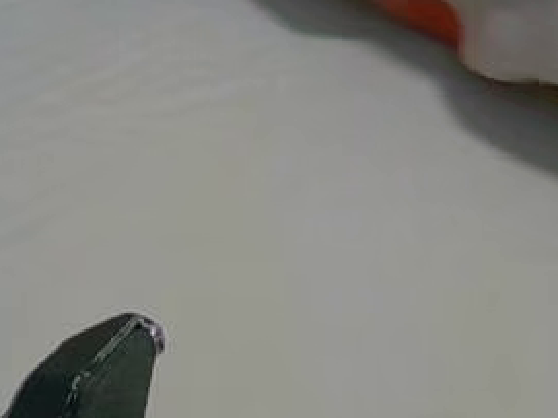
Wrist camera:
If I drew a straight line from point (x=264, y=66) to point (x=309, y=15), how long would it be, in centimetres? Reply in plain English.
The actual distance between point (x=264, y=66) and point (x=309, y=15) is close to 2.4 cm.
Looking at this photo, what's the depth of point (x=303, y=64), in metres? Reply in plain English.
From where the picture was taken, point (x=303, y=64) is about 0.251 m away.
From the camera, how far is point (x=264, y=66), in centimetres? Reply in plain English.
The distance from the camera to point (x=264, y=66) is 25.4 cm.
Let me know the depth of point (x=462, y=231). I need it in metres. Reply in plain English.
The distance between the lens and point (x=462, y=231) is 0.208 m.
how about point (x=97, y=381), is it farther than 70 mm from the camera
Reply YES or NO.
YES
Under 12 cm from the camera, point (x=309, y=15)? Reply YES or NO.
NO
